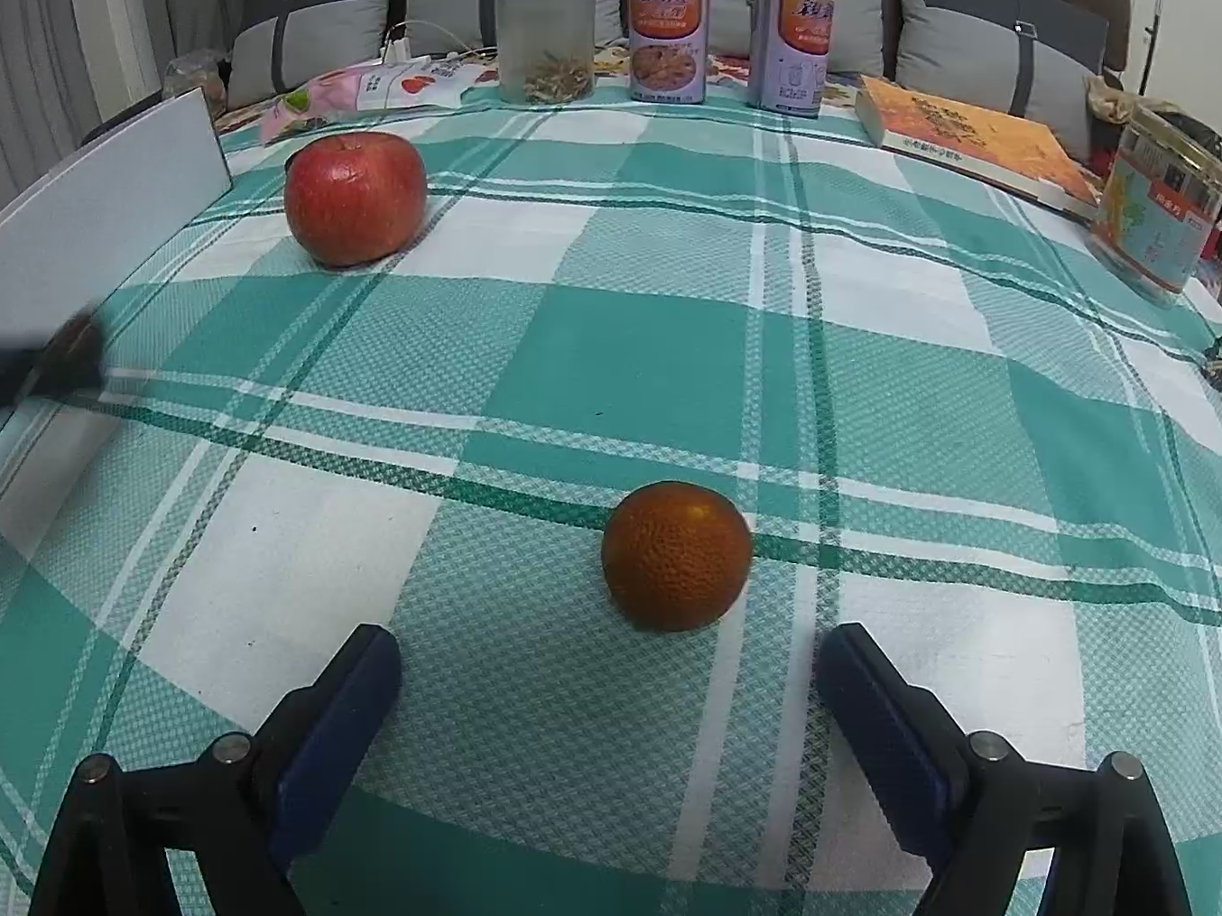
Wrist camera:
(1) A list sorted from nearest to farthest from the camera puts the red apple near (354, 195) before the small orange fruit near (675, 541). Is that order wrong or correct?
Solution: Wrong
(2) Copying the photo's arrangement of the red apple near (354, 195) and the small orange fruit near (675, 541) onto a shelf, which side would the small orange fruit near (675, 541) occupy, right or left?
Solution: Right
(3) Suppose a robot drags the red apple near (354, 195) a little to the right. Relative to the image, is that away from the centre or toward the centre?
Solution: Toward the centre
(4) Moving at the same steady speed straight from the camera, which could the gripper reach first, the orange book near (1005, 151) or the red apple near (354, 195)?
Solution: The red apple
(5) If the small orange fruit near (675, 541) is tapped gently on its left side as the camera sees it, so it shifts a bit, are the orange book near (1005, 151) and the small orange fruit near (675, 541) further apart or closer together afterwards?
Solution: Closer together
(6) If the only one of the small orange fruit near (675, 541) and the orange book near (1005, 151) left unmoved is the one nearest the lens, is the small orange fruit near (675, 541) left unmoved?
Solution: Yes
